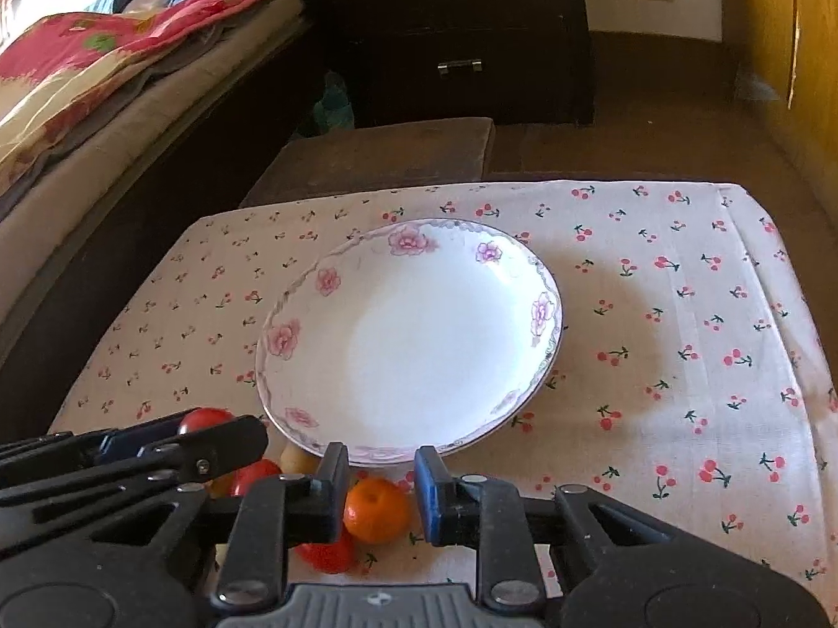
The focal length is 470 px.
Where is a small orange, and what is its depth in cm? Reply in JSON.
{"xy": [375, 514], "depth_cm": 20.9}
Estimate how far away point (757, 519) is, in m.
0.158
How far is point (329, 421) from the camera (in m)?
0.261
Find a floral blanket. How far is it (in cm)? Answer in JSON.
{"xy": [69, 61], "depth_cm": 51.0}
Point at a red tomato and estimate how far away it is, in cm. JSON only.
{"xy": [334, 557], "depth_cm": 20.6}
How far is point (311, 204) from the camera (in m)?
0.428
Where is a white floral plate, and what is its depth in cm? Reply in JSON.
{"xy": [420, 333], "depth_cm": 29.0}
